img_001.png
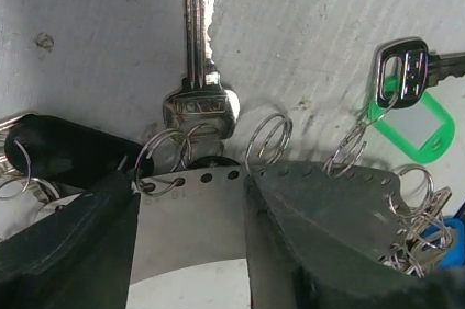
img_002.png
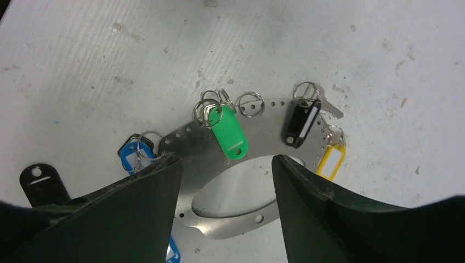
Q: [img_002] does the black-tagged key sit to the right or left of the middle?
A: right
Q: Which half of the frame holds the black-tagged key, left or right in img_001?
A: left
